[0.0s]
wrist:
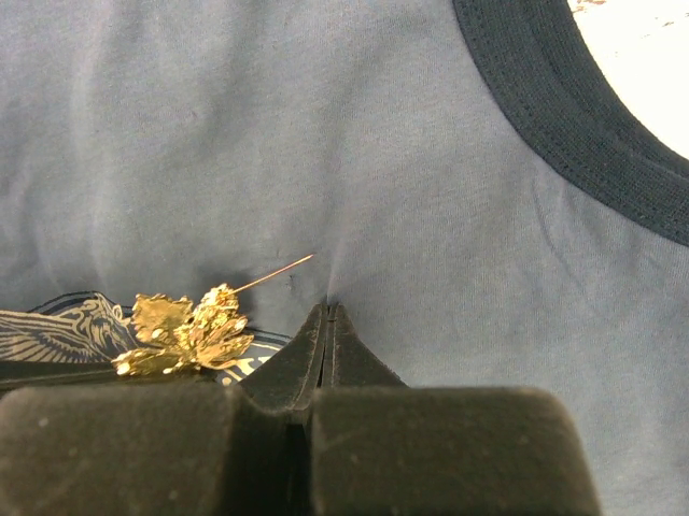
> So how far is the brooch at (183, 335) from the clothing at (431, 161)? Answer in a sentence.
I get 9.7 centimetres.
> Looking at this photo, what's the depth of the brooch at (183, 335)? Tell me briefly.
Close to 13.8 centimetres.
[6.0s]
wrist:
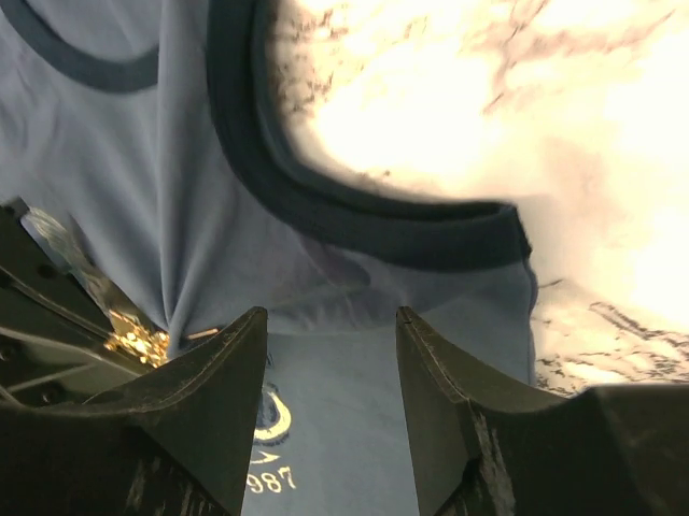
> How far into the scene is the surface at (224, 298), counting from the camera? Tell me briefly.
20.4 centimetres or so.
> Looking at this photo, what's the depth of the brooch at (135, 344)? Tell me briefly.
Around 18.7 centimetres.
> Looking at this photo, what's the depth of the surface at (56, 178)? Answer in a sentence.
The camera is 24.7 centimetres from the surface at (56, 178).
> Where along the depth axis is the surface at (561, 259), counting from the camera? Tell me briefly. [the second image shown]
Approximately 14.7 centimetres.
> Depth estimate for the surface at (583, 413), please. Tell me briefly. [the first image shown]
15.5 centimetres, roughly.
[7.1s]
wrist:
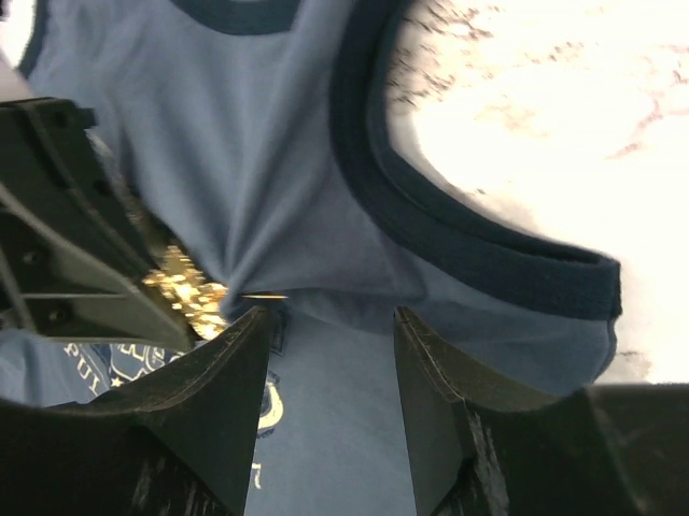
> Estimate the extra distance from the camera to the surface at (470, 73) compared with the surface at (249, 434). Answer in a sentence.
That's about 3.2 centimetres.
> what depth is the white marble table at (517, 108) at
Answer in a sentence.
It's about 14.5 centimetres away.
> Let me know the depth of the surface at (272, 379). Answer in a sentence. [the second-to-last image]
It's roughly 23.5 centimetres from the lens.
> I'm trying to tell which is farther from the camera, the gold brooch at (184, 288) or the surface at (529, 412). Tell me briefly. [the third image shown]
The gold brooch at (184, 288), by depth.
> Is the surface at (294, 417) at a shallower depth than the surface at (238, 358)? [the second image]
No
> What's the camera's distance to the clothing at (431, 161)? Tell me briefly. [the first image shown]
About 13.1 centimetres from the camera.
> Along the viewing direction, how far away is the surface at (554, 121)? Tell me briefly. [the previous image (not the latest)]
Approximately 13.4 centimetres.
